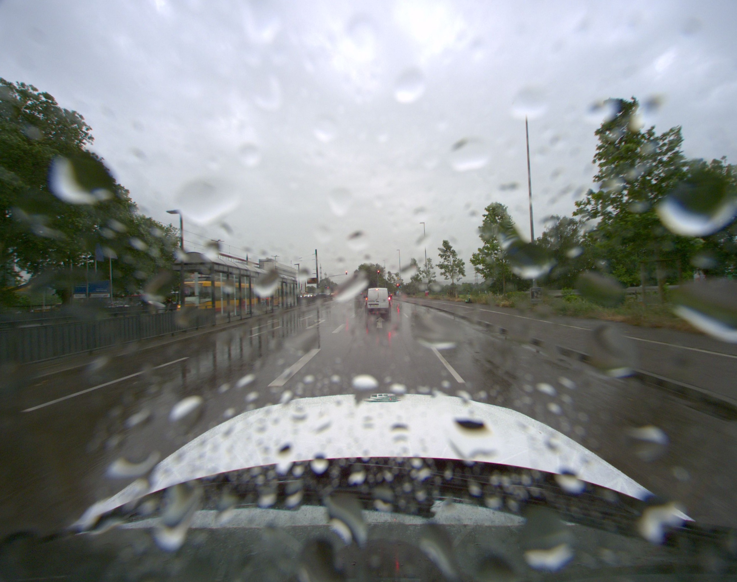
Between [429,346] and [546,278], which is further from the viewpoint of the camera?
[546,278]

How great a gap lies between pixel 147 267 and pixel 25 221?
18997mm

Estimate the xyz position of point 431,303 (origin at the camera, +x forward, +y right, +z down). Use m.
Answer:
(27.52, 5.77, 1.44)

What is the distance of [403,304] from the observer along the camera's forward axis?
218ft

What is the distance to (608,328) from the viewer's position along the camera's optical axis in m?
8.42

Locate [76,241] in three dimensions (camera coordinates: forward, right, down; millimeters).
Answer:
(23984, -25880, -4140)

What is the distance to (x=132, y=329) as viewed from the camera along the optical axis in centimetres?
774

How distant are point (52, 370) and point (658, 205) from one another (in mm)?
18552

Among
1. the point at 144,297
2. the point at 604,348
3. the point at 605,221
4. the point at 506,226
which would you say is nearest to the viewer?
the point at 604,348

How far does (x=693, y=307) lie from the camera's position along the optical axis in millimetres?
8429

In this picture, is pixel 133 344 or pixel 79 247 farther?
pixel 79 247

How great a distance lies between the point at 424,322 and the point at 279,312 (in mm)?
28649

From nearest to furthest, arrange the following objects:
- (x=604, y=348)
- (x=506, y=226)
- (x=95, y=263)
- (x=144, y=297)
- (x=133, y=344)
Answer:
1. (x=604, y=348)
2. (x=133, y=344)
3. (x=506, y=226)
4. (x=95, y=263)
5. (x=144, y=297)

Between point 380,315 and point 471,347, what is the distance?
1064 centimetres

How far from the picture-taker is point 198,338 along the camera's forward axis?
957cm

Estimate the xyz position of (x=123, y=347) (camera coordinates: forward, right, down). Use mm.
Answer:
(7273, -6605, 1517)

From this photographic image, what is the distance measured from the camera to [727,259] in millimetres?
27723

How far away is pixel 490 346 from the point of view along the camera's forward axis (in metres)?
7.29

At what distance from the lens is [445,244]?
35939 millimetres

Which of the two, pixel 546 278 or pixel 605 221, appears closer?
pixel 605 221

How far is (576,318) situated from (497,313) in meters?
4.13

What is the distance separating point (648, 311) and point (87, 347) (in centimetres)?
1584

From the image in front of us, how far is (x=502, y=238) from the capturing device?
21.3 m
